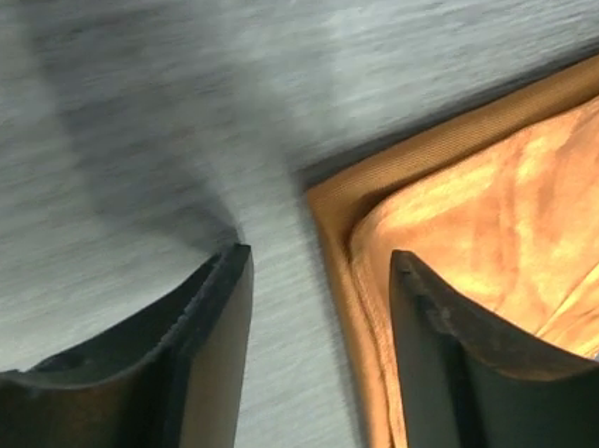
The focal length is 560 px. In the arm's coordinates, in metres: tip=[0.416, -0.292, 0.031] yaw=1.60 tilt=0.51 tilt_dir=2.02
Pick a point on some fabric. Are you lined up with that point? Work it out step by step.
Fabric: at (340, 202)
Spot straight below the gripper: (298, 226)
Error right in the image: about 0.010 m
Error up in the image: about 0.010 m
Image right, in the arm's axes = (cos(yaw), sin(yaw)) = (cos(1.60), sin(1.60)) = (-0.029, 1.000)
Image up, in the arm's axes = (-sin(yaw), cos(yaw)) = (-1.000, -0.029)
Move = error right * image right + error up * image up = 0.010 * (-0.029, 1.000) + 0.010 * (-1.000, -0.029) = (-0.010, 0.010) m
New position = tip + move = (0.416, -0.292) + (-0.010, 0.010) = (0.406, -0.282) m
Length of the move = sqrt((-0.010)^2 + 0.010^2) = 0.014 m
Lined up (within 0.02 m)? 0.014 < 0.02, so yes
